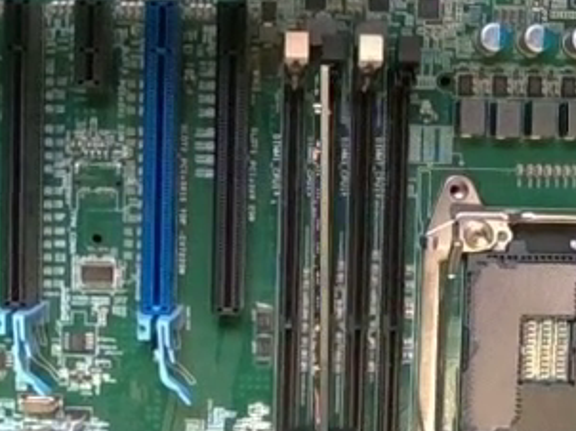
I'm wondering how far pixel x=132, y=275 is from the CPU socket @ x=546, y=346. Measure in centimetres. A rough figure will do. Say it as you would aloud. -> Thirteen centimetres.
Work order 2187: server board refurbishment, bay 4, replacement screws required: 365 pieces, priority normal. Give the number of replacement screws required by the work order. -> 365 pieces
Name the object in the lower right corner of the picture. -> a CPU socket
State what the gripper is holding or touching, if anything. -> No gripper is visible in the photo, so nothing can be seen being held or touched.
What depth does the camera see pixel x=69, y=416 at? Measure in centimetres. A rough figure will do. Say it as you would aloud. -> Twenty-three centimetres.
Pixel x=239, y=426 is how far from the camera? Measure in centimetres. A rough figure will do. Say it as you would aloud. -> Twenty-three centimetres.
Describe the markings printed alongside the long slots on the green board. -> small white lettering and lines
